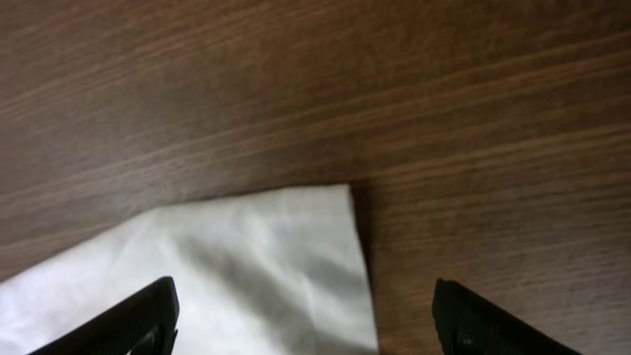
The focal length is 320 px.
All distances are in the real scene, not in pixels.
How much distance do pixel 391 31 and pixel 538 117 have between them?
0.192ft

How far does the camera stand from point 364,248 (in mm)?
125

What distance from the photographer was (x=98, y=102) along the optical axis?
142 mm

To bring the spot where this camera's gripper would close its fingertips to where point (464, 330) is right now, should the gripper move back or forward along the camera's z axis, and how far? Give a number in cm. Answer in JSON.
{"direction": "back", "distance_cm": 1.7}

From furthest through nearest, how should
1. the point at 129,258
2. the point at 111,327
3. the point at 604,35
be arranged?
1. the point at 129,258
2. the point at 604,35
3. the point at 111,327

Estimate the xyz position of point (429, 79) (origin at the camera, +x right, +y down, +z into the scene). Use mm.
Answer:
(42, -35, 113)

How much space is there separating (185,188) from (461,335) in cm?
11.4

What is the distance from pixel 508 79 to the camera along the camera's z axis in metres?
0.108

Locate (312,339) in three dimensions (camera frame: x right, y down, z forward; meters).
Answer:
(0.000, 0.067, 0.131)

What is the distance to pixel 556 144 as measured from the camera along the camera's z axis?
108mm

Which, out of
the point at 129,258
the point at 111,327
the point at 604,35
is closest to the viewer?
the point at 111,327

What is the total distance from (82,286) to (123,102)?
0.302 feet

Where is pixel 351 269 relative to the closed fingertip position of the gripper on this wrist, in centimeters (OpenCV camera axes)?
(1.5, 0.1, 3.0)

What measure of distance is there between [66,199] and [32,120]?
0.041m

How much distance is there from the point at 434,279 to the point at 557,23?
9.7 cm

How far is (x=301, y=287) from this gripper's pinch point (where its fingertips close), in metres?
0.037

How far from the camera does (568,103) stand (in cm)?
10.6

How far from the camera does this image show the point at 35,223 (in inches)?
6.14

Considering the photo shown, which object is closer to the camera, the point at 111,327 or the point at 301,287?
the point at 111,327

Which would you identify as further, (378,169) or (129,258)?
(129,258)

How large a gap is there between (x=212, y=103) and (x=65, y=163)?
3.18 inches

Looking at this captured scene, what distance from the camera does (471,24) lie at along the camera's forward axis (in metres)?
0.109

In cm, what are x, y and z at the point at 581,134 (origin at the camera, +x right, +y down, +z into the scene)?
(9.0, -1.4, 10.6)

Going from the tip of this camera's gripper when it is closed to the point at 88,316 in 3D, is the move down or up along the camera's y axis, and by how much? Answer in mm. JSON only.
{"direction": "down", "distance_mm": 34}

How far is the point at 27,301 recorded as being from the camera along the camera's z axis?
6.38 inches

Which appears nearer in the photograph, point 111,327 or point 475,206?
point 111,327

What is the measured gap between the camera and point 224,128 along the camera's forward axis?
131 mm
